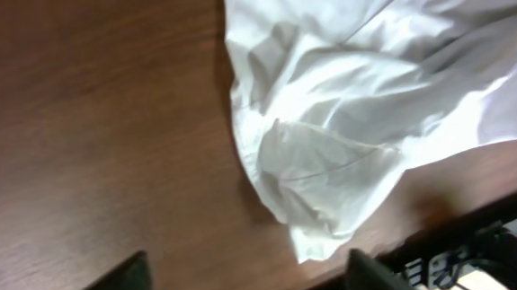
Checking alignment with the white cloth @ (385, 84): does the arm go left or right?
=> For the white cloth @ (385, 84), it's right.
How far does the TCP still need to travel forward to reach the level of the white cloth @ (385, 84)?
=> Around 0.191 meters to go.
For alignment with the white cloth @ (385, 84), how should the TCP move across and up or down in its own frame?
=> You'd move 0.119 meters right and 0.021 meters up.
